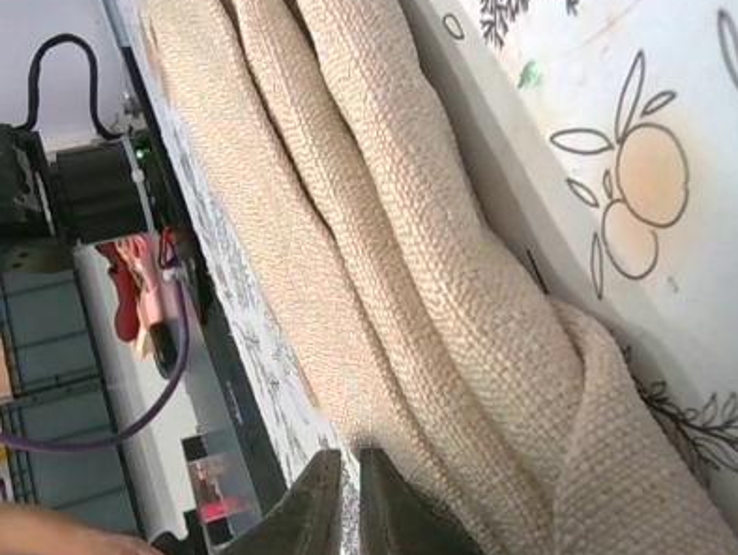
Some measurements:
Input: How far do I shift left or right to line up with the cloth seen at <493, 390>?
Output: Roughly 18 millimeters right for the cloth seen at <493, 390>.
